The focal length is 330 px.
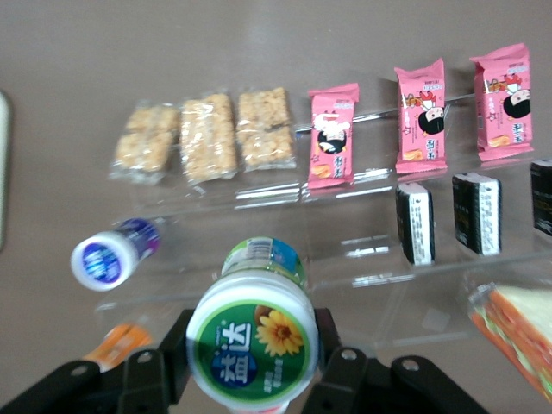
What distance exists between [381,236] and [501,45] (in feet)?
0.936

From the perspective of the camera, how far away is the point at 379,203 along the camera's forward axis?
1.509ft

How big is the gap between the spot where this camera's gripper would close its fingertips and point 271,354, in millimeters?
26

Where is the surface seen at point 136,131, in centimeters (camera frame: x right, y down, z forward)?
(-18.5, -9.8, 42.7)

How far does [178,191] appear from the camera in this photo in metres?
0.477

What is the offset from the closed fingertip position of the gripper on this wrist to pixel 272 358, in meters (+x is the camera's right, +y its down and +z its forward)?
(0.007, 0.006, -0.025)

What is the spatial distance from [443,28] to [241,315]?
45.0 cm

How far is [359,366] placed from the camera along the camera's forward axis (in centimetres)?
9.9

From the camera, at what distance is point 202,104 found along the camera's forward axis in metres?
0.428

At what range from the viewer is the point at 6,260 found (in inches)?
20.48

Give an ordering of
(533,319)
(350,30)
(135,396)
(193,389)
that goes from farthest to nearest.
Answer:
1. (193,389)
2. (350,30)
3. (533,319)
4. (135,396)

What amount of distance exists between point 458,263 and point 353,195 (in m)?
0.163

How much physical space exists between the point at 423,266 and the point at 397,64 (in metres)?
0.263

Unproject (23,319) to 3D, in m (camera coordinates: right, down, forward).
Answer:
(-0.419, 0.184, 0.539)

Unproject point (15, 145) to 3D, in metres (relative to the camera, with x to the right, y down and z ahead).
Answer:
(-0.389, -0.092, 0.484)

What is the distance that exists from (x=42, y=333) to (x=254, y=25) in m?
0.581

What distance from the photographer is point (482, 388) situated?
0.504m

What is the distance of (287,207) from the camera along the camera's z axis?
47.0cm

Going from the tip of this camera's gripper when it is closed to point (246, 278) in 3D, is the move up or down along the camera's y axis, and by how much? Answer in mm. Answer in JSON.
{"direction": "up", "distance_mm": 24}

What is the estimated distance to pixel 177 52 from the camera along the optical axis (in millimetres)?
443

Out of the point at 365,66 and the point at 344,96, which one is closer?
the point at 344,96

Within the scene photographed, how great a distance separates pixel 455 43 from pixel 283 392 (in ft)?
1.503

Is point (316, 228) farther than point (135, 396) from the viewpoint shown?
Yes

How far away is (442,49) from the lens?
419mm

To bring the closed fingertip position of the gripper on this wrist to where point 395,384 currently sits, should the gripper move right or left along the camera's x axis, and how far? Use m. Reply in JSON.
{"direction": "right", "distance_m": 0.044}

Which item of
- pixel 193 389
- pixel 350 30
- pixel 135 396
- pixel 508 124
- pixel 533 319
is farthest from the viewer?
pixel 193 389

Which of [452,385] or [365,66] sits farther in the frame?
[365,66]
